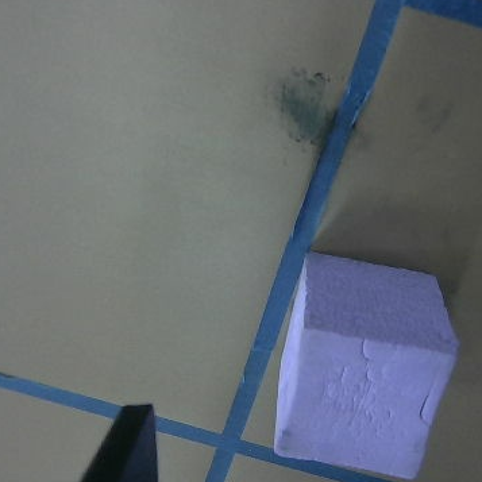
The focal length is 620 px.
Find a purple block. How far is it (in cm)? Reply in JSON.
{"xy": [362, 367], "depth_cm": 22.6}
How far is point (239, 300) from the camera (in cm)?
28.8
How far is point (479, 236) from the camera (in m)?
0.268
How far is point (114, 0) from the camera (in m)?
0.238
